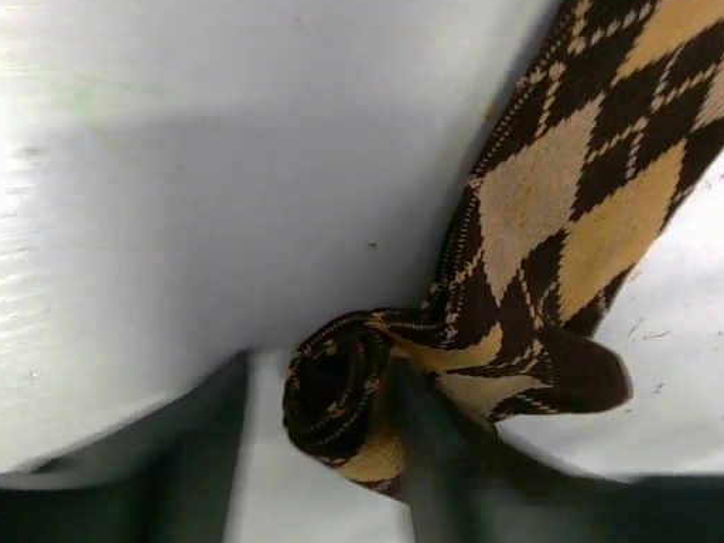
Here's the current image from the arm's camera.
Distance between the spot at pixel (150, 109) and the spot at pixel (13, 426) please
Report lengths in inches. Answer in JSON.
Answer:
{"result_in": 3}
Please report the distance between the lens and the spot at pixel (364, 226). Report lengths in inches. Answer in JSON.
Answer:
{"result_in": 6}
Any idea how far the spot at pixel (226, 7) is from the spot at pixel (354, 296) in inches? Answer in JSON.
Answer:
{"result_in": 3}
